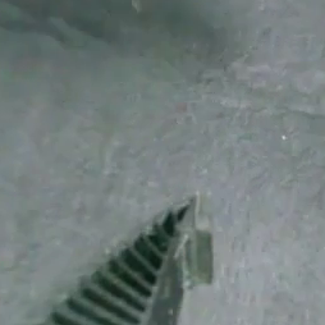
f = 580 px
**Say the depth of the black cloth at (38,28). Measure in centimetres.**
~16.9cm.

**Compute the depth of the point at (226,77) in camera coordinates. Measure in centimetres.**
~16.6cm.

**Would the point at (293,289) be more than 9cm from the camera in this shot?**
Yes.

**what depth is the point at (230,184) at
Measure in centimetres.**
~17.1cm.

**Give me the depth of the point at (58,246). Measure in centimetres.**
~17.8cm.

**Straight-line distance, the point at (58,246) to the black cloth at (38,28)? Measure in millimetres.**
~63mm.

